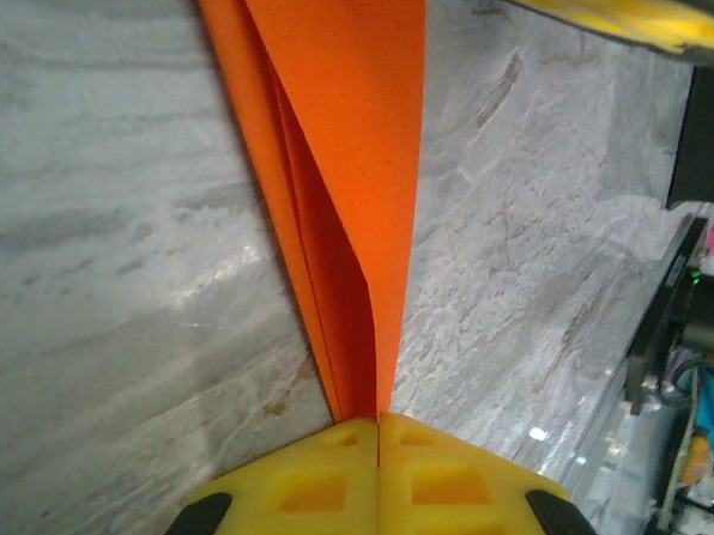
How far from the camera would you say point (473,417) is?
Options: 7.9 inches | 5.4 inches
5.4 inches
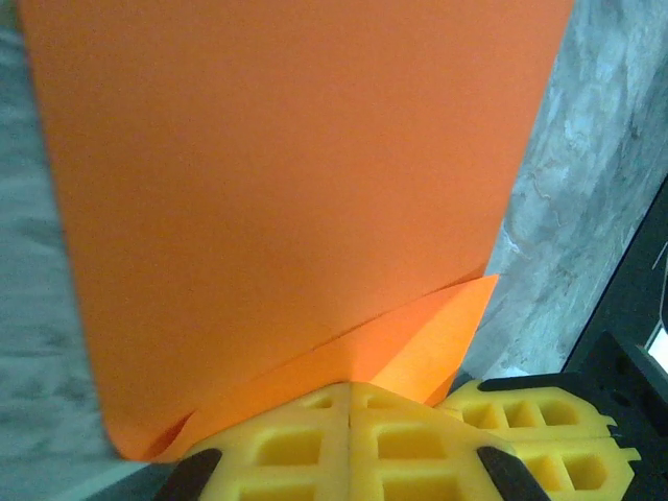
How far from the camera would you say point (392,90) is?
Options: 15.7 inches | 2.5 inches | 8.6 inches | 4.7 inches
2.5 inches
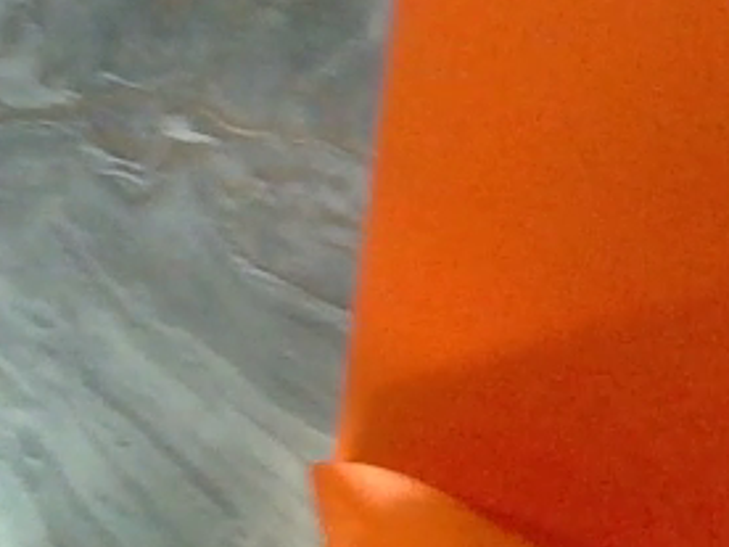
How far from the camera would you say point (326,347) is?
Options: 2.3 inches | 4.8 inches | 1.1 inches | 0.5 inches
4.8 inches
